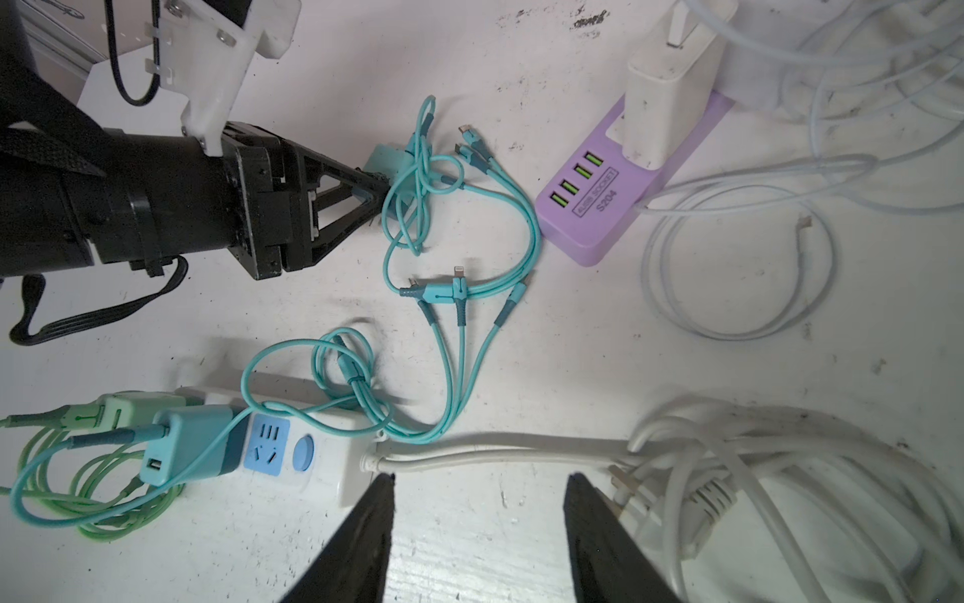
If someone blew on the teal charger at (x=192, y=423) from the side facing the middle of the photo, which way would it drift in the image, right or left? Left
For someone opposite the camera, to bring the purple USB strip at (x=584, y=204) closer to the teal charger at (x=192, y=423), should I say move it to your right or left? Right
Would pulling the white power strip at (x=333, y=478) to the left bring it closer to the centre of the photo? No
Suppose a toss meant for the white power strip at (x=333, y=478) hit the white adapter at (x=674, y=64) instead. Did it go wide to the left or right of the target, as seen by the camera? Right
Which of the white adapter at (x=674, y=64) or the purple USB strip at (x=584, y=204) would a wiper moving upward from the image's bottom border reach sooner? The purple USB strip
